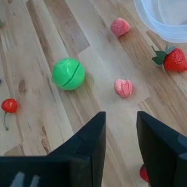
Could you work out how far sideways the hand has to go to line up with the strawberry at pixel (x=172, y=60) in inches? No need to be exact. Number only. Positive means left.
-3

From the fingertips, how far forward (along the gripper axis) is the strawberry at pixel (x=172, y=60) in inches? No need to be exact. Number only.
5

